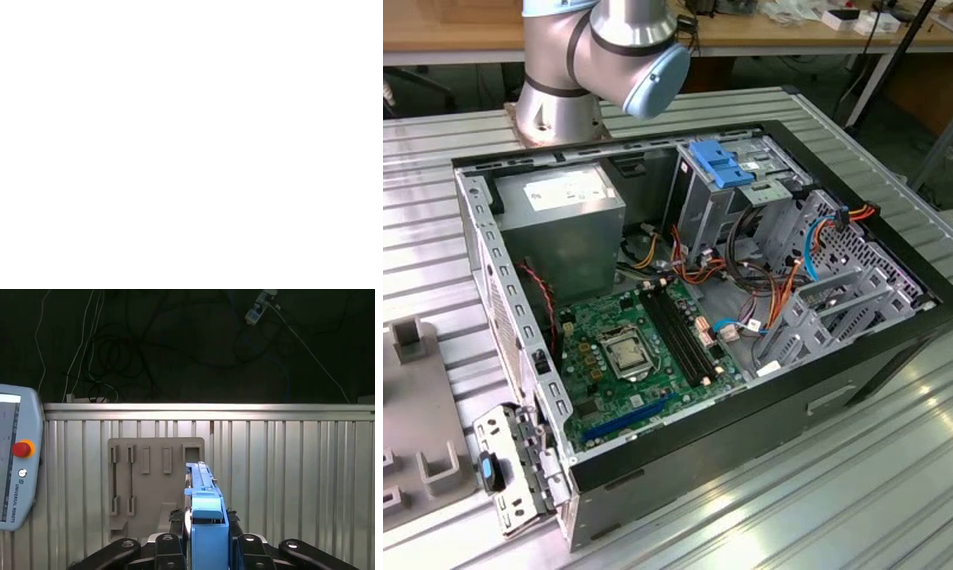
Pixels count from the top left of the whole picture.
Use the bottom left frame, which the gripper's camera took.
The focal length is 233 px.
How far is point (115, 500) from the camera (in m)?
0.475
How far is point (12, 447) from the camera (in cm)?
44.7
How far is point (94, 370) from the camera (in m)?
1.334
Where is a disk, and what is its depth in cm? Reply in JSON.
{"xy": [202, 508], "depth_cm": 13.0}
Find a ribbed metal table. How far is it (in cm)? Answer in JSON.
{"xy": [293, 483], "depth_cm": 51.2}
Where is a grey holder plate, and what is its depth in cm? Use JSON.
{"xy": [155, 476], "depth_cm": 49.6}
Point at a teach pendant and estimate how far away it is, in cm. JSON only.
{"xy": [17, 458], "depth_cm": 46.2}
